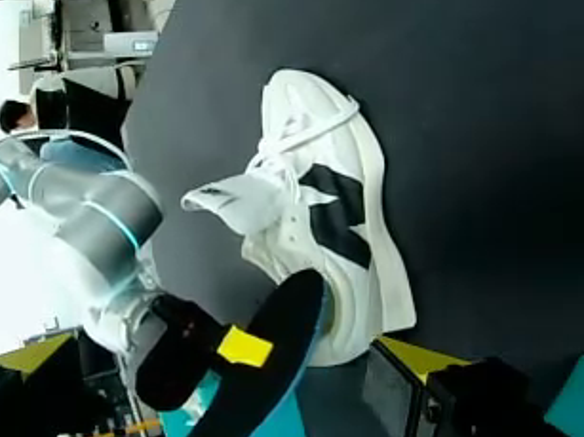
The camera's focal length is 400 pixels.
What is the true 3D distance from the sneaker at (x=328, y=211) to pixel (x=210, y=179)? [millimeters]
Answer:
380 millimetres
Which one's further back, pixel (x=527, y=107) or the sneaker at (x=328, y=211)?
Answer:
The sneaker at (x=328, y=211)
Tell me the distance from the camera to pixel (x=212, y=276). [millimeters]
Answer:
743 millimetres
I need to know: is pixel (x=210, y=179) nearer the camera than pixel (x=109, y=101) is?
Answer:
Yes
